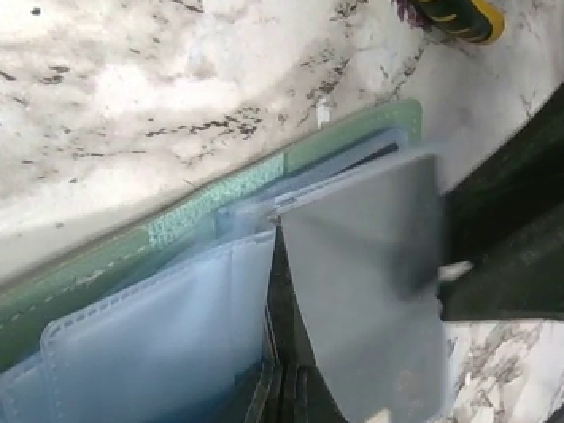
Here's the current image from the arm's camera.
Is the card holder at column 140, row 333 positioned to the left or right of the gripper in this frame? Left, I think.
